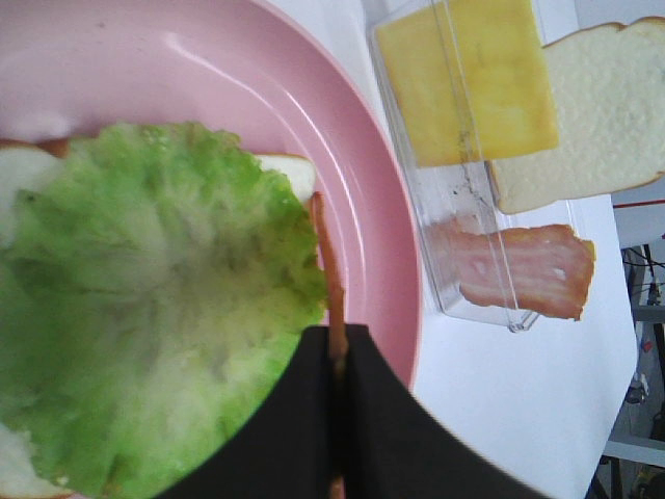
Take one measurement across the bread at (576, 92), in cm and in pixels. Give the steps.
Physical size ~ 10.1 cm
Endpoints: (565, 37), (598, 194)
Size in the image = sqrt((598 - 565)**2 + (194 - 37)**2) = 160 px
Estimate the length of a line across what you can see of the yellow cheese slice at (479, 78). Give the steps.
Physical size ~ 8.0 cm
Endpoints: (396, 98), (544, 63)
Size in the image = sqrt((544 - 396)**2 + (98 - 63)**2) = 152 px
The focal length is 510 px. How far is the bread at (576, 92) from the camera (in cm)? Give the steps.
Distance from the camera = focal length * physical size / size in the image = 510 * 10.1 / 160 = 32.2 cm
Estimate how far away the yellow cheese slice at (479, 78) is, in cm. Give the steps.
Distance from the camera = focal length * physical size / size in the image = 510 * 8.0 / 152 = 26.8 cm
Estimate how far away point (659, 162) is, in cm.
31.5
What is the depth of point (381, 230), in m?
0.244
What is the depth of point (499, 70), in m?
0.245
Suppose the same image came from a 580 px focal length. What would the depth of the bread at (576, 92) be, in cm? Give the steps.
Distance from the camera = focal length * physical size / size in the image = 580 * 10.1 / 160 = 36.6 cm
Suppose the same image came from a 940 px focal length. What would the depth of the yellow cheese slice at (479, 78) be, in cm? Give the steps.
Distance from the camera = focal length * physical size / size in the image = 940 * 8.0 / 152 = 49.5 cm
